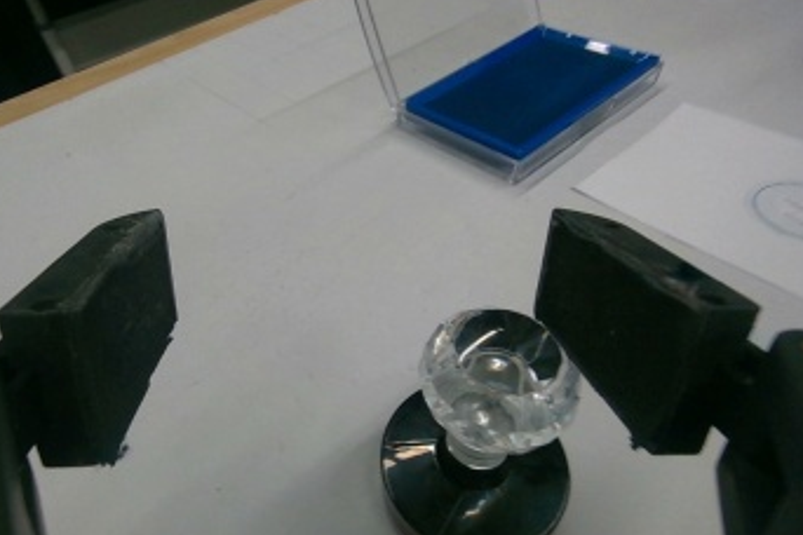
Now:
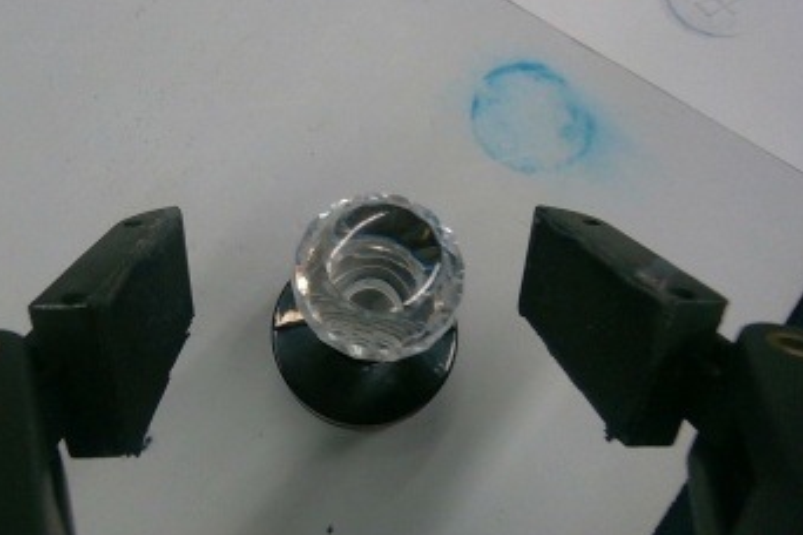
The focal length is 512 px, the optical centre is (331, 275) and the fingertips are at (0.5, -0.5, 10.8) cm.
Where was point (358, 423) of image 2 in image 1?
out of view
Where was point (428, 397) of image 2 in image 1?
out of view
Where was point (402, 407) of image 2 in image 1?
out of view
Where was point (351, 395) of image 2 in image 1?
[459, 518]
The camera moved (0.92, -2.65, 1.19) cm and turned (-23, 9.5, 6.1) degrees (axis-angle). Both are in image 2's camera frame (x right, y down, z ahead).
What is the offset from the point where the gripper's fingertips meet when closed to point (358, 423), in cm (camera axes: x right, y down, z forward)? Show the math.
Match in image 1: out of view, so can't triangulate
Depth by eye ≈ 14.6 cm
Right of the camera = (x - centre x) * depth / focal length = (358 - 331) * 14.6 / 512 = 0.8 cm
Down from the camera = (y - centre y) * depth / focal length = (423 - 275) * 14.6 / 512 = 4.2 cm
From the fingertips = (right, down, depth) - fingertips = (0.8, 4.2, 14.6) - (0.5, -0.5, 10.8) = (0.3, 4.7, 3.8) cm
Between the fingers? no
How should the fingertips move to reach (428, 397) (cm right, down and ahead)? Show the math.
Match in image 1: out of view, so can't triangulate
Depth by eye ≈ 14.8 cm
Right of the camera = (x - centre x) * depth / focal length = (428 - 331) * 14.8 / 512 = 2.8 cm
Down from the camera = (y - centre y) * depth / focal length = (397 - 275) * 14.8 / 512 = 3.5 cm
From the fingertips = (right, down, depth) - fingertips = (2.8, 3.5, 14.8) - (0.5, -0.5, 10.8) = (2.3, 4.0, 4.0) cm
Between the fingers? no
